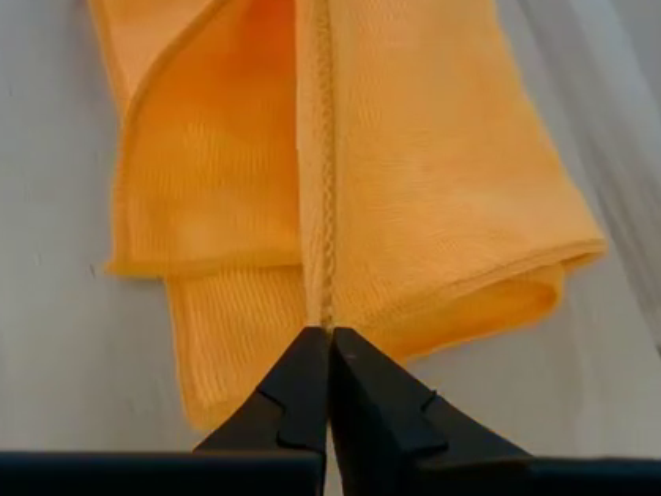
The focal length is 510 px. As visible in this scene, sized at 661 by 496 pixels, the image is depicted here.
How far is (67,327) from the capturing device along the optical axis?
0.17m

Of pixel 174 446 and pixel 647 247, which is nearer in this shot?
pixel 174 446

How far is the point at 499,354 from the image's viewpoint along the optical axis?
0.645 ft

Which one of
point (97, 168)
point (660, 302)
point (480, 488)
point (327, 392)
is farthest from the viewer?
point (660, 302)

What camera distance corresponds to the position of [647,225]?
0.23m

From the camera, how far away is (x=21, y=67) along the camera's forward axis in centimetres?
18.5

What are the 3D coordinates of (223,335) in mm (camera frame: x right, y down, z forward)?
(-35, 28, 161)

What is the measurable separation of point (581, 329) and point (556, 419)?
0.04 metres

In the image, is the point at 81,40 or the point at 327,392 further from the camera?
the point at 81,40

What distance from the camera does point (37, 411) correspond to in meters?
0.16

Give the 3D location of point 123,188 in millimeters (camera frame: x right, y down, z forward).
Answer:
(-69, -20, 166)

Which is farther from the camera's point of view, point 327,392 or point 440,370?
point 440,370

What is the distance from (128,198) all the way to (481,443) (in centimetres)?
14.0

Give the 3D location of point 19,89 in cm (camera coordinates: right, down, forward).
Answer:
(-11.7, -6.0, 18.3)

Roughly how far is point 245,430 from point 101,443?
0.406ft

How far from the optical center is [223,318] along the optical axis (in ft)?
0.53

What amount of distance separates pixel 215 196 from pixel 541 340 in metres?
0.14

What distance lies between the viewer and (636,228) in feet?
0.74

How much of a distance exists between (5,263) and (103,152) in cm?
5.2

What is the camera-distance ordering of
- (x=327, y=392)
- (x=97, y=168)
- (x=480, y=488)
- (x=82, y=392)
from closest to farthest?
(x=480, y=488) → (x=327, y=392) → (x=82, y=392) → (x=97, y=168)

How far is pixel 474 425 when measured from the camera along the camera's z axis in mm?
66

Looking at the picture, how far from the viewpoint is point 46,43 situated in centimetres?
19.0
